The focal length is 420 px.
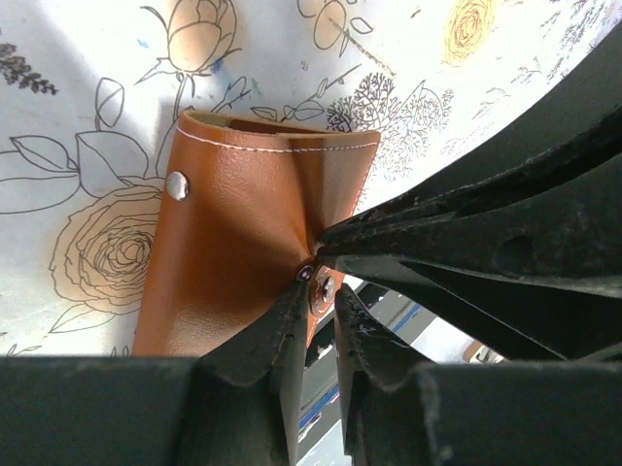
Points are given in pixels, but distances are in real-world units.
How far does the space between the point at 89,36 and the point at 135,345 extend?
8.7 centimetres

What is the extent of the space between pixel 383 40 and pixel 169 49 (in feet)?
0.236

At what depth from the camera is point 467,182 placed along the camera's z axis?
95mm

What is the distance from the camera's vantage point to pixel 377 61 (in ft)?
0.446

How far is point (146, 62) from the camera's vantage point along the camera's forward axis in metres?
0.087

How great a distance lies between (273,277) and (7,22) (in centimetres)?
8.7

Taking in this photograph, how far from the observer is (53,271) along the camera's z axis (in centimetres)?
9.9

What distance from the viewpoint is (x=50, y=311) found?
10.4 cm

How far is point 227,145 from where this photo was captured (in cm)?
9.6

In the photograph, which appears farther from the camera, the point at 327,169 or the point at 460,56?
the point at 460,56

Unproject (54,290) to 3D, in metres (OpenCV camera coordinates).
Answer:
(-0.061, 0.014, 0.101)

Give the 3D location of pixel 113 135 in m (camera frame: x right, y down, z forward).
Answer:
(-0.042, -0.021, 0.091)

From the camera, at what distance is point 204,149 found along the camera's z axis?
95 millimetres

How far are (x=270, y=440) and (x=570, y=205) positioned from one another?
61 millimetres

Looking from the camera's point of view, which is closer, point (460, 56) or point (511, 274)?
point (511, 274)

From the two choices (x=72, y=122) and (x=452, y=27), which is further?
(x=452, y=27)

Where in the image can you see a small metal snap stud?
(327, 288)

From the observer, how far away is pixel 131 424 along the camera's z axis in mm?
31
